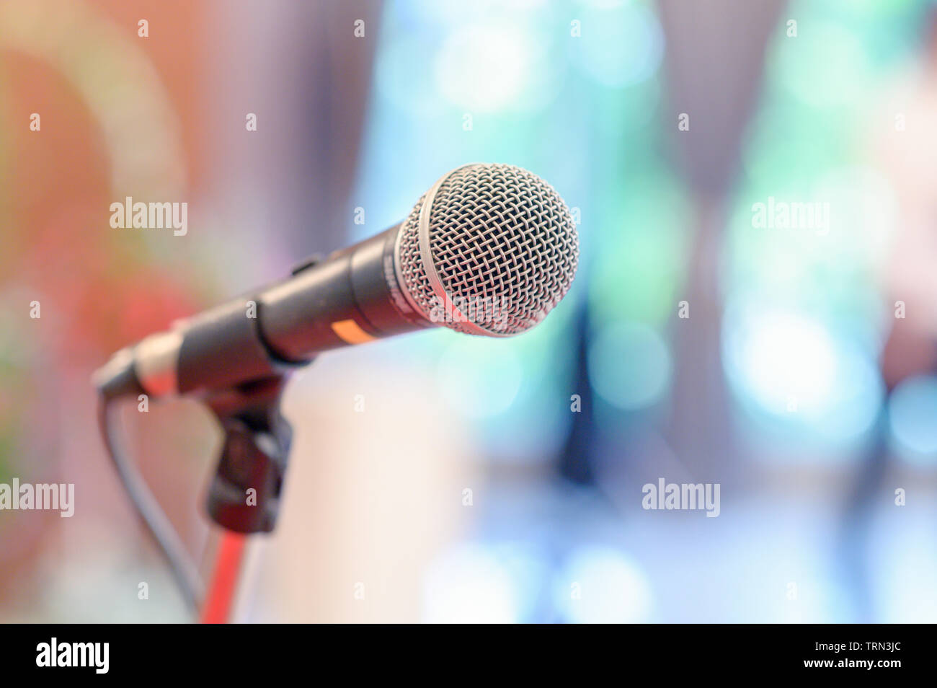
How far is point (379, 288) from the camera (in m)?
0.459
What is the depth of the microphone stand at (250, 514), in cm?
51.3
